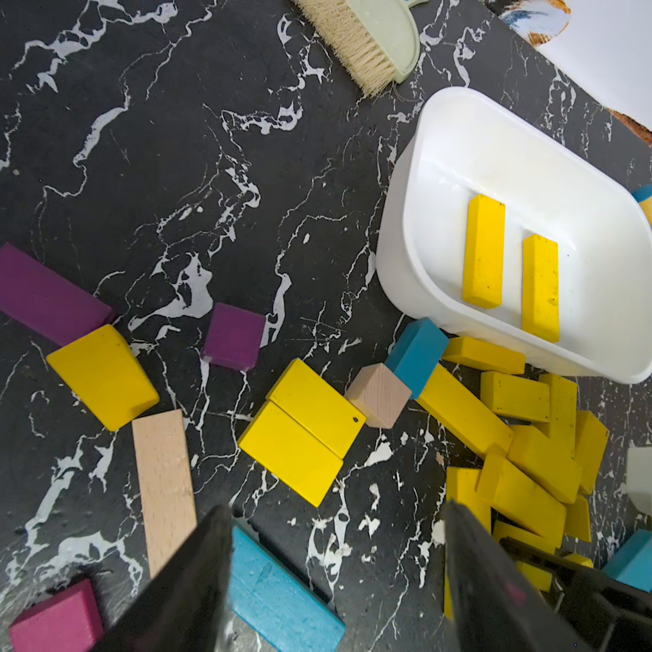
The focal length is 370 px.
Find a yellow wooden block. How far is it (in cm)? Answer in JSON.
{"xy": [277, 442], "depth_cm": 21.7}
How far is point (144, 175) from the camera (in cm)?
23.3
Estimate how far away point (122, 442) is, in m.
0.20
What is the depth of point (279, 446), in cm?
21.7
